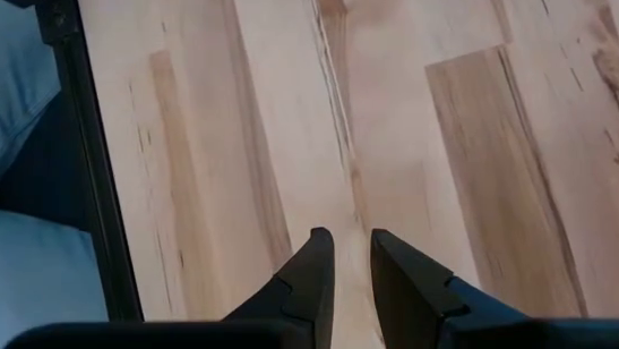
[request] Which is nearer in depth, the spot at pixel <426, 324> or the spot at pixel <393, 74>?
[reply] The spot at pixel <426, 324>.
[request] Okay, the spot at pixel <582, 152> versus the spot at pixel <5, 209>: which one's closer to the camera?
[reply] The spot at pixel <582, 152>.
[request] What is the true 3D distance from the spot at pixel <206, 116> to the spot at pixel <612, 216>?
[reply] Around 20.9 centimeters.
